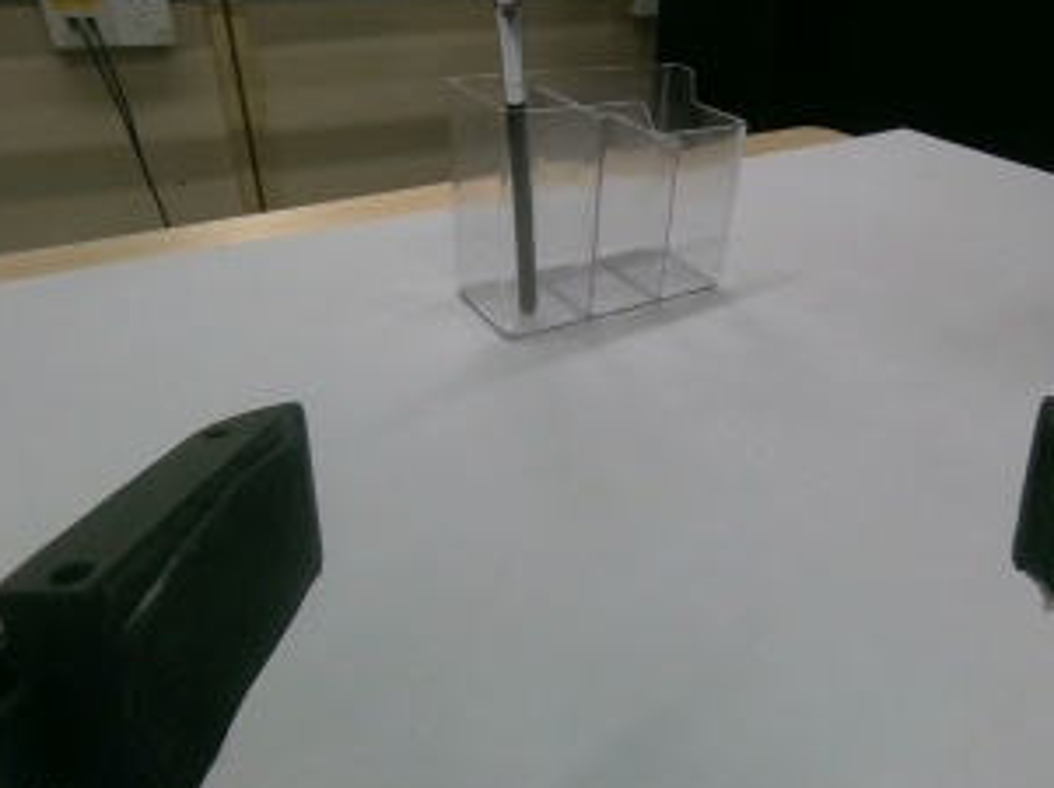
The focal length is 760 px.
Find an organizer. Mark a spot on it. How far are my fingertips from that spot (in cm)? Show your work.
Where the fingertips would meet: at (662, 425), depth: about 11.2 cm
Organizer: at (632, 145), depth: about 31.9 cm
Ahead = object depth - fingertip depth = 31.9 - 11.2 = 20.7 cm
Right of the fingertips: about 0.7 cm
Down from the fingertips: about -10.6 cm
Straight-line distance = sqrt(ahead^2 + right^2 + down^2) = sqrt(20.7^2 + 0.7^2 + (-10.6)^2) = 23.3 cm
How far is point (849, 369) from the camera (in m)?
0.34
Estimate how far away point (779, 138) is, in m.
0.72
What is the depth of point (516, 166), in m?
0.30
